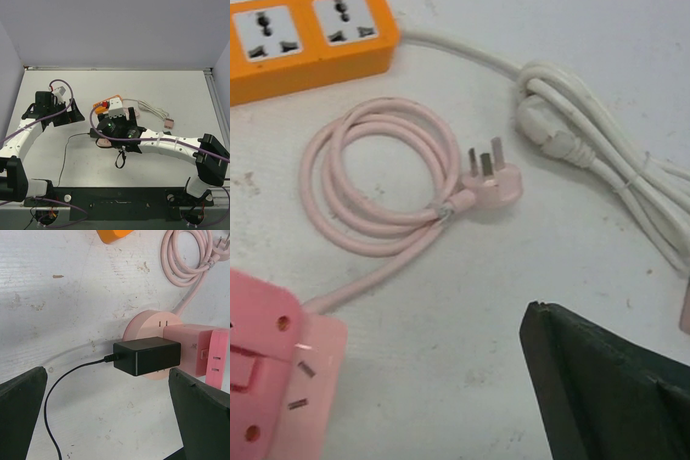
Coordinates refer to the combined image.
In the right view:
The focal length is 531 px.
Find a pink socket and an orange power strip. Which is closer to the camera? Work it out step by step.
Pink socket: pixel (236, 363), depth ≈ 19.1 cm
Orange power strip: pixel (261, 46), depth ≈ 31.0 cm
Depths: 19.1 < 31.0
Closer: pink socket
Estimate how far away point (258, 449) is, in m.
0.19
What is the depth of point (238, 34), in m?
0.31
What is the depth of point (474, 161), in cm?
33.1
